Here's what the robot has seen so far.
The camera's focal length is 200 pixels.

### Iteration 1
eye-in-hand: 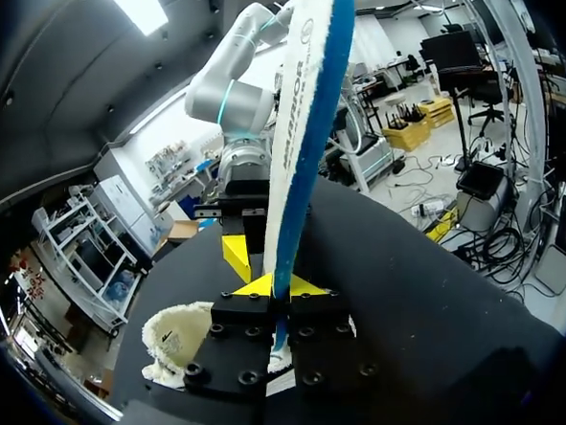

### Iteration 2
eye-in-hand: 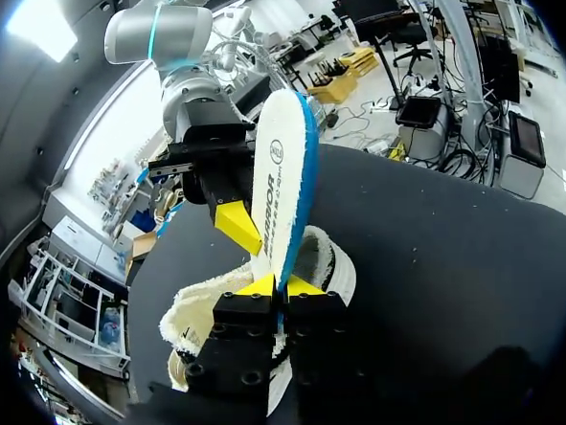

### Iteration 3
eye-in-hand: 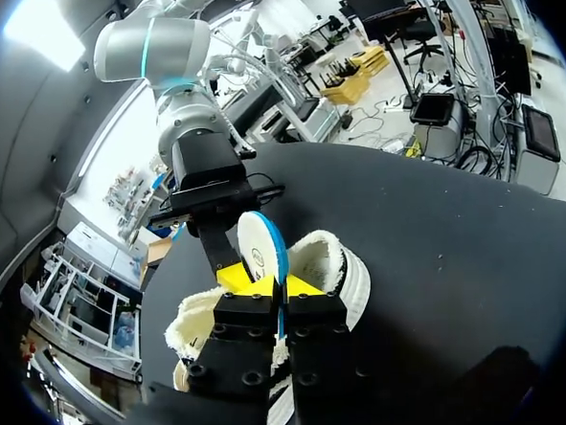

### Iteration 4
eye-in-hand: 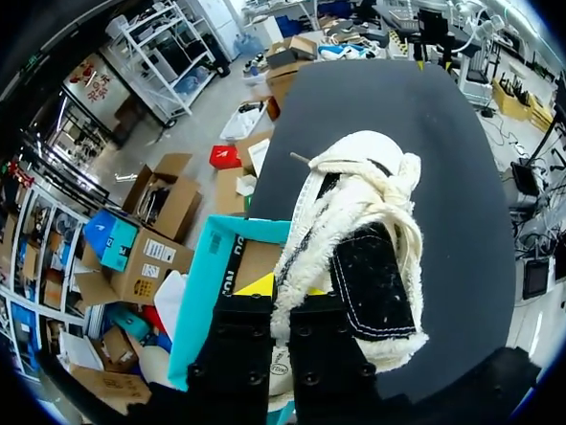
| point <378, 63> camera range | 2 ft. |
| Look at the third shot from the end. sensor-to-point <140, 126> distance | 11 ft. |
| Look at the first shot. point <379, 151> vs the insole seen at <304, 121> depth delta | 5 ft. |
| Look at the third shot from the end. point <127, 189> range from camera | 11 ft. |
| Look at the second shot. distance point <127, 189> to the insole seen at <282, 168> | 16 ft. |
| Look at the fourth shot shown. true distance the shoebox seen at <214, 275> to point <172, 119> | 11 ft. |
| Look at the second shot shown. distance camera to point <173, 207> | 4 ft. |
